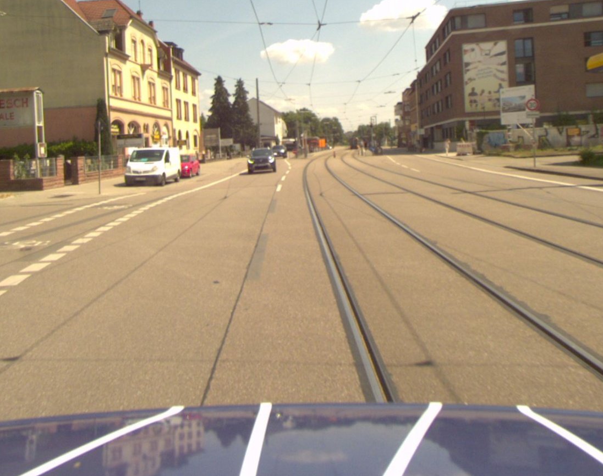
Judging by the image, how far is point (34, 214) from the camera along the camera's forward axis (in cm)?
1404

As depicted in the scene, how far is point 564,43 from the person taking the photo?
57143 millimetres

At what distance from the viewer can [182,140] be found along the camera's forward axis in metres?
46.7

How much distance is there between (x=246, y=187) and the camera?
69.1ft

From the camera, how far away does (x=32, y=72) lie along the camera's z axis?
34.7 meters

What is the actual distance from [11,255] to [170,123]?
43.7 meters

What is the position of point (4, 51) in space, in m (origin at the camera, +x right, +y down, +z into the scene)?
(-22.54, -13.95, 34.41)

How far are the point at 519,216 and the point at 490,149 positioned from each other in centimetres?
3735

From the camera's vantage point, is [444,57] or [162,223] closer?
[162,223]

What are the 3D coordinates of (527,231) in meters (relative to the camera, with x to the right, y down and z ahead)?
(3.99, -0.19, 9.39)

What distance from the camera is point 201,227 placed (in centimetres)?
1073

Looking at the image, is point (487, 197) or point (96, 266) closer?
point (96, 266)

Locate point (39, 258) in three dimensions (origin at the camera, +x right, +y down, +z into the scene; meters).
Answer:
(-4.35, 0.31, 8.14)

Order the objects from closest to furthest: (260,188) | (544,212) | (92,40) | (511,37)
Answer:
1. (544,212)
2. (260,188)
3. (92,40)
4. (511,37)

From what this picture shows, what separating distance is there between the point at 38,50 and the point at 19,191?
63.2 feet

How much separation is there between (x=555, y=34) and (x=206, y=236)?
2419 inches

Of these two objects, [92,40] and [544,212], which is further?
[92,40]

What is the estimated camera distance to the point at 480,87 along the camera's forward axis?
5993 cm

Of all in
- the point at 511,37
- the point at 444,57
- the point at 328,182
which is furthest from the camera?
the point at 444,57

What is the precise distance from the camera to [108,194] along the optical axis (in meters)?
20.3

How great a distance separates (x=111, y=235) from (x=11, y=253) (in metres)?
1.91

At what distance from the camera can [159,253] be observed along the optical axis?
8.15 m

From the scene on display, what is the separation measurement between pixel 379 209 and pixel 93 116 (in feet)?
96.3
